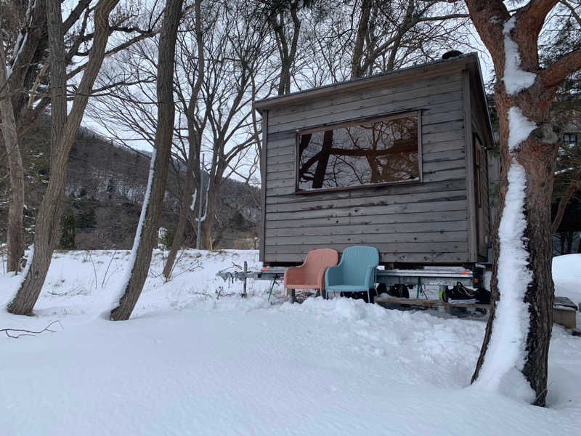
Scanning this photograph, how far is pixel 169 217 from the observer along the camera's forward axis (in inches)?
786

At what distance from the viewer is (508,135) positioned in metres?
2.36

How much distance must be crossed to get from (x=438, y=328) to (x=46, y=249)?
4002mm

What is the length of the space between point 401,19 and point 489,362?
18.7 feet

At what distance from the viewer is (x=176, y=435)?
1.43m

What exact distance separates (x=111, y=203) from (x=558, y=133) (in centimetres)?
1947

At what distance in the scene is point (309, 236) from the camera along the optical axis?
5.72 metres

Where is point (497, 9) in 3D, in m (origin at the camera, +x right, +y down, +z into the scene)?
(1.31, -1.32, 2.52)

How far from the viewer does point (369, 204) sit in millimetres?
5348

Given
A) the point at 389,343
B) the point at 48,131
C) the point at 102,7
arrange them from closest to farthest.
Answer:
the point at 389,343 → the point at 102,7 → the point at 48,131

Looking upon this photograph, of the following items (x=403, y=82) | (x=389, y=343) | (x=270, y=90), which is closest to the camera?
(x=389, y=343)

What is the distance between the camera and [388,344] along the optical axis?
3.03 metres

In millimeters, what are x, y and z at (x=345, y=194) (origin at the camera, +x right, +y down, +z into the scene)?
(760, -327, 5535)

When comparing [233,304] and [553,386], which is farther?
[233,304]

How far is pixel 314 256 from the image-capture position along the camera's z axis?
550 centimetres

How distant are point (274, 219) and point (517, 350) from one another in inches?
166

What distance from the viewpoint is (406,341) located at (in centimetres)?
314

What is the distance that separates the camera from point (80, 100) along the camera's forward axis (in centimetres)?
445

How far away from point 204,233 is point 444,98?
44.4 feet

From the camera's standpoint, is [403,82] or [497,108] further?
[403,82]

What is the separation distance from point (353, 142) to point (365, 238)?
4.65 feet

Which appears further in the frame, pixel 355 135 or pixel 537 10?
pixel 355 135

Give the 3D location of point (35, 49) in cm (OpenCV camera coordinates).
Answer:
(-456, -301, 715)
